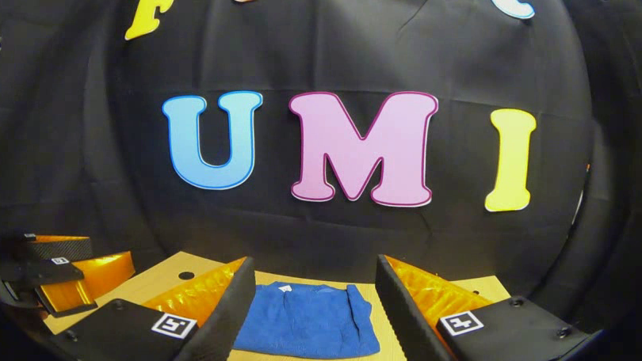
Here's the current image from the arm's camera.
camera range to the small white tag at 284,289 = 689 mm
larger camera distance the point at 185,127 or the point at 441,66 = the point at 185,127
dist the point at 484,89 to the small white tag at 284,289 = 837 mm
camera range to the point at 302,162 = 628 mm
